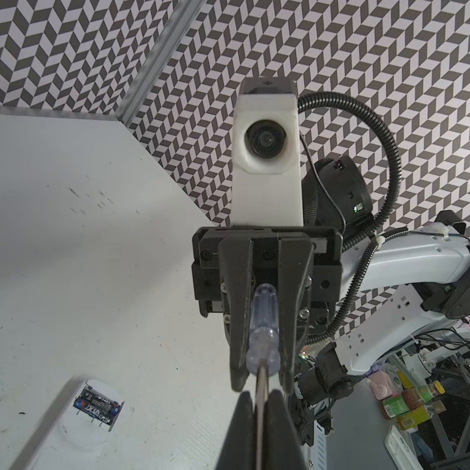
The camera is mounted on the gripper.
what's the side-to-side gap from the fingers to the batteries near x=98, y=405
Use cm. Answer in JSON. Count right as positive.

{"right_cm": -16.8}

What forward distance along the gripper's axis separates the fingertips from the batteries near x=98, y=405 in cm? Answer in JSON.

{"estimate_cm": 13.8}

In the wrist cam view, is the batteries near x=98, y=405 up or down from where the gripper points, and by how much in cm? Answer in JSON. Use signs: + is down.

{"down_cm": 19.6}

